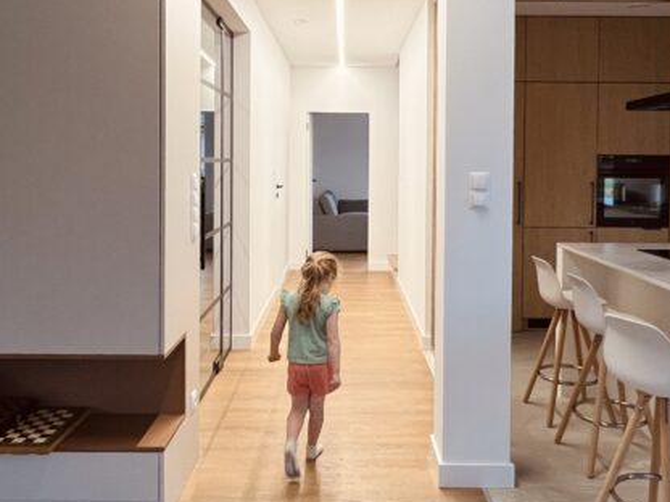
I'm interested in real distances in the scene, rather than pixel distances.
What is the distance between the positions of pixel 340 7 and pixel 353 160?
7.55 m

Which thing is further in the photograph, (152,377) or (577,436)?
(577,436)

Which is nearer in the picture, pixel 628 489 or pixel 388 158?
pixel 628 489

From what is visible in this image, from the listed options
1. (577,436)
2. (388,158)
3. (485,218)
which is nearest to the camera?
(485,218)

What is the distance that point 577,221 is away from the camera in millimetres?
5727

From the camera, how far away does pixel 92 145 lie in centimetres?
259

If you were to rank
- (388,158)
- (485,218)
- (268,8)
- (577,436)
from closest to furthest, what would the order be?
(485,218), (577,436), (268,8), (388,158)

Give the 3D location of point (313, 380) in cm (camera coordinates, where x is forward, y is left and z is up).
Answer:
(322, 10, -57)

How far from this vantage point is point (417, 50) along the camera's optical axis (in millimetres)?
5540

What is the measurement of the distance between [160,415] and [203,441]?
581 millimetres

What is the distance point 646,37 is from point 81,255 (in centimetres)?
502

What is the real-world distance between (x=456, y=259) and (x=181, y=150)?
4.25 feet

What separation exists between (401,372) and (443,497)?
1694 mm

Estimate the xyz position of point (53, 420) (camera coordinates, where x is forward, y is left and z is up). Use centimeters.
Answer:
(290, 115, -67)

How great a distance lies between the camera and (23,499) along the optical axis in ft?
9.14

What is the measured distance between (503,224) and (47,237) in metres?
1.87

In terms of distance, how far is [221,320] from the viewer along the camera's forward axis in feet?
16.7

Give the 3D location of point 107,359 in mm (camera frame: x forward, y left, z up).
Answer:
(2948, 960, -436)

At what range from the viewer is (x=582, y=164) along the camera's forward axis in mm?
5665

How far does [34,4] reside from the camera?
8.26 feet

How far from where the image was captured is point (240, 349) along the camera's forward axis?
5346 mm

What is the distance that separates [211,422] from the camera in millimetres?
3856
